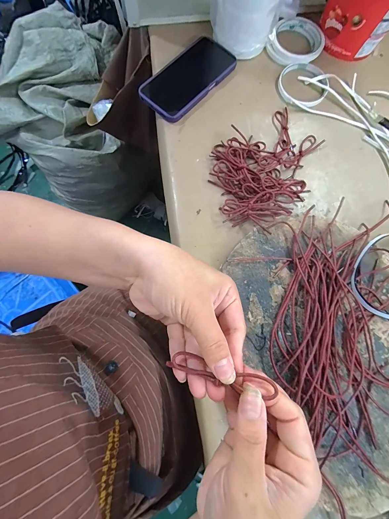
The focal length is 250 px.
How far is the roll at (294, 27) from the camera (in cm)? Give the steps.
Opposite edges: (266, 42), (324, 41)
True span across the view ~ 9.7 cm
Apparent span = sqrt((324 - 266)**2 + (42 - 41)**2) = 58 px
Depth = focal length * true span / apparent span = 250 * 9.7 / 58 = 41.8 cm
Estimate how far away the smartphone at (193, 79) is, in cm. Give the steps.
Opposite edges: (153, 109), (222, 46)
True span across the view ~ 15.1 cm
Apparent span = sqrt((222 - 153)**2 + (109 - 46)**2) = 93 px
Depth = focal length * true span / apparent span = 250 * 15.1 / 93 = 40.6 cm
